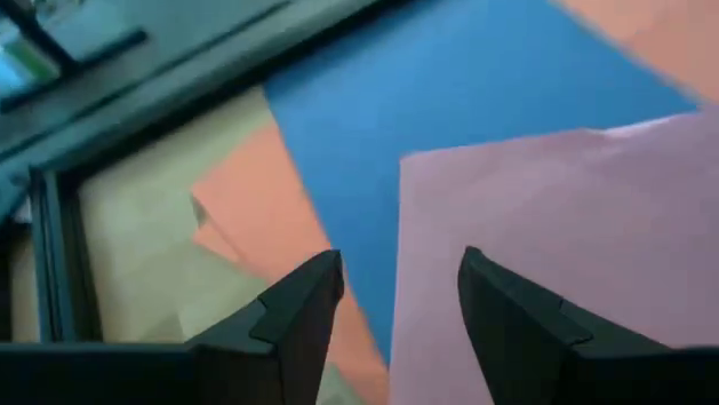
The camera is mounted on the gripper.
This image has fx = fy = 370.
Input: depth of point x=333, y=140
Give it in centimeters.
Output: Point x=333, y=140 sits about 27.6 cm away.
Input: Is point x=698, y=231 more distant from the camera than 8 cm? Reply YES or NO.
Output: YES.
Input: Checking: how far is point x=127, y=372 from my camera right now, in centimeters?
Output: Depth: 3.5 cm.
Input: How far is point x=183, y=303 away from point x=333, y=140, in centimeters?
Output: Approximately 15.4 cm.
